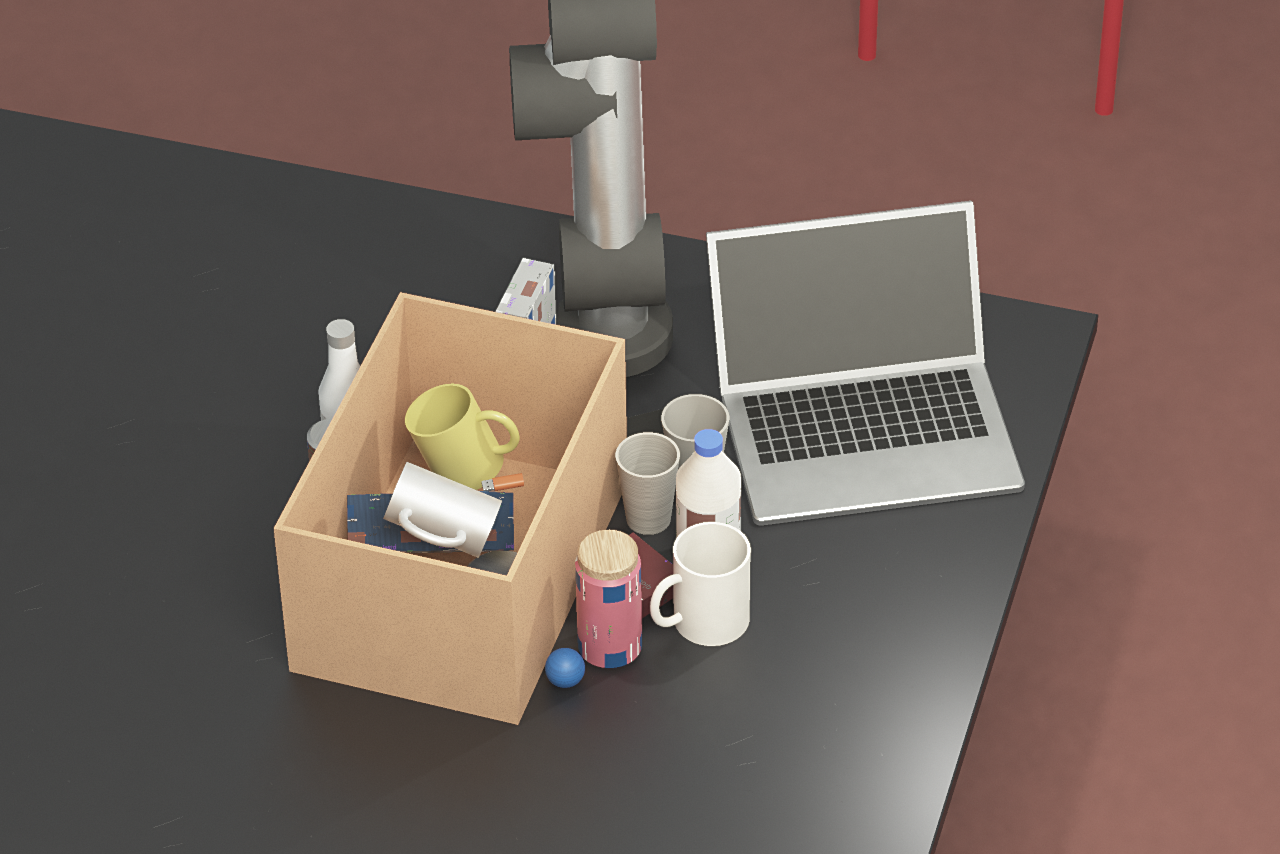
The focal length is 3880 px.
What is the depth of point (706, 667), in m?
4.17
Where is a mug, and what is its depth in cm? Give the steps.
Position in the image: (708, 585)
Opposite edges: (687, 638), (735, 528)
Size in the image = sqrt((735 - 687)^2 + (638 - 528)^2) = 120 px
Real size: about 13.0 cm
Depth = focal length * real size / size in the image = 3880 * 13.0 / 120 = 420.3 cm
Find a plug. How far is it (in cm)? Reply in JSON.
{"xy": [503, 482], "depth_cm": 419.9}
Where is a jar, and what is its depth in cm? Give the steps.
Position in the image: (608, 599)
Opposite edges: (576, 599), (640, 598)
Size in the image = sqrt((640 - 576)^2 + (599 - 598)^2) = 64 px
Real size: about 6.8 cm
Depth = focal length * real size / size in the image = 3880 * 6.8 / 64 = 412.2 cm
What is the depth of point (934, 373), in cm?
448.0
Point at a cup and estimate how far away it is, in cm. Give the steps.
Position in the image: (648, 480)
Opposite edges: (648, 432), (648, 534)
Size in the image = 534 - 432 = 102 px
Real size: about 11.4 cm
Depth = focal length * real size / size in the image = 3880 * 11.4 / 102 = 433.6 cm
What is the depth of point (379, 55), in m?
6.02
